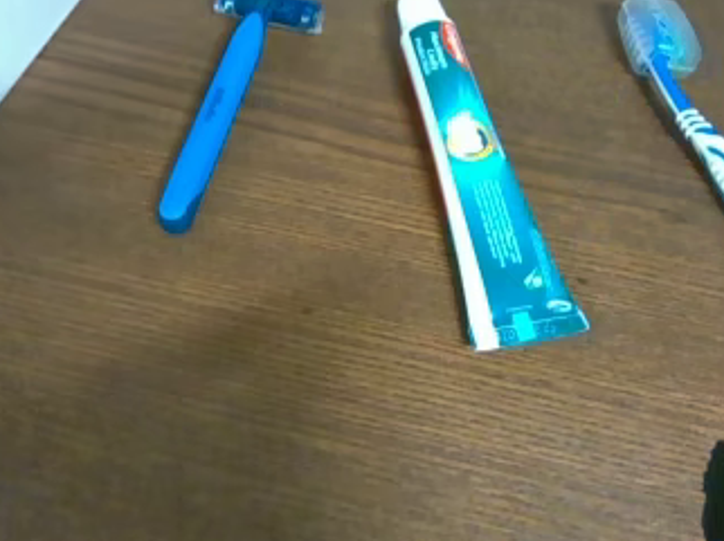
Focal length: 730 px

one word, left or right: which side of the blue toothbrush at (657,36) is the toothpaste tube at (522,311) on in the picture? left
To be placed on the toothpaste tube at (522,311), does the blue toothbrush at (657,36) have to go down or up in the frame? down
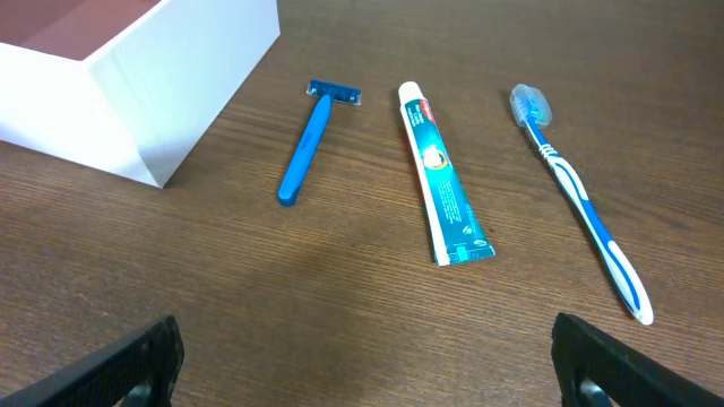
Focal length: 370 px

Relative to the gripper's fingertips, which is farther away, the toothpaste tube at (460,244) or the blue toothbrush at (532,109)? blue toothbrush
